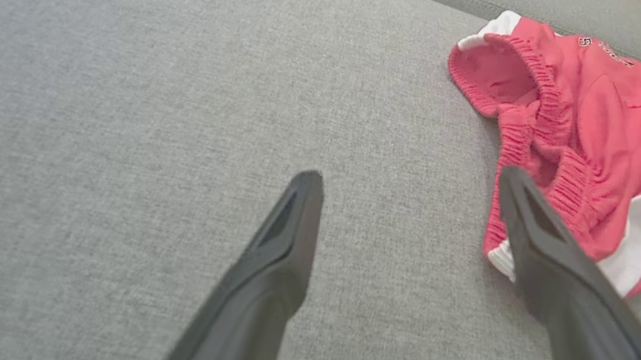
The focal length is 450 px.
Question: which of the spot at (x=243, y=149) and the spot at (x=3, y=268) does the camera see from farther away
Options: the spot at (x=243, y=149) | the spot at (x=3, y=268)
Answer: the spot at (x=243, y=149)

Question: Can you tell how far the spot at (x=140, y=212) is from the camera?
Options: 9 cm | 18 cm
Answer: 18 cm

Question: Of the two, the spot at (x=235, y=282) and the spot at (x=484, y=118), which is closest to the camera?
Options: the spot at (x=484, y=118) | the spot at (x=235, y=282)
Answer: the spot at (x=235, y=282)

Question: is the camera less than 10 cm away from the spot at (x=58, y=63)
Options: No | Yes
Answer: No

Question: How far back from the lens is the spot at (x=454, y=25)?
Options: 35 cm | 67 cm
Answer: 35 cm

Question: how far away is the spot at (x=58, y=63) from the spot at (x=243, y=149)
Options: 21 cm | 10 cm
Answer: 10 cm

